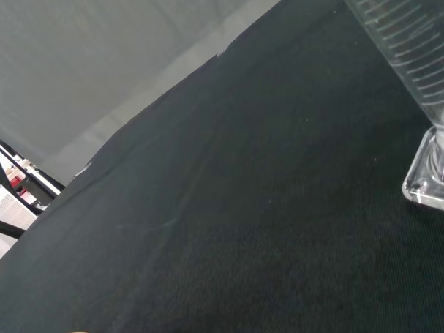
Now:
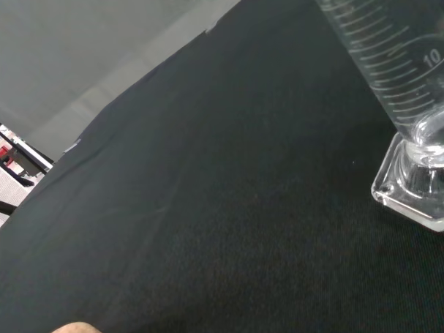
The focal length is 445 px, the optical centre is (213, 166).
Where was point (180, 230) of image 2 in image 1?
[189, 240]
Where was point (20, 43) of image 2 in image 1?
[35, 74]
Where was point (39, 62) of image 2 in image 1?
[54, 92]
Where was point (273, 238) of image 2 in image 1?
[290, 241]
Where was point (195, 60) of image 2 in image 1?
[206, 81]
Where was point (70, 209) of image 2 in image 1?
[78, 229]
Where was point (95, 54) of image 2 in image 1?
[108, 84]
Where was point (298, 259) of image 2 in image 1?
[317, 261]
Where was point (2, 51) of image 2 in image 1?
[18, 81]
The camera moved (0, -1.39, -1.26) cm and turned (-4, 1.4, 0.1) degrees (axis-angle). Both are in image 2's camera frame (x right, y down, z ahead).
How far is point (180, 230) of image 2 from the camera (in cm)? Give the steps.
Match in image 1: (189, 240)
Lens distortion: small
Without the rotation = (189, 240) rotated by (4, -1.4, -0.1) degrees = (178, 209)
Shift in y = 209 - 230 = -21 px
Pixels from centre = 209 - 166 = 43 px
Depth = (focal length * move down - pixels from centre * move ahead) / shift = (445 * (-1.39) - 43 * (-1.26)) / (-21) = (-618.55 - (-54.18)) / (-21) = -564.37 / (-21) = 26.9 cm
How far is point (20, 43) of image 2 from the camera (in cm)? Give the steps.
Match in image 1: (35, 74)
Lens distortion: small
Without the rotation = (35, 74) rotated by (4, -1.4, -0.1) degrees = (19, 40)
Shift in y = 40 - 43 = -3 px, too small to triangulate
Estimated depth ≈ 195.8 cm
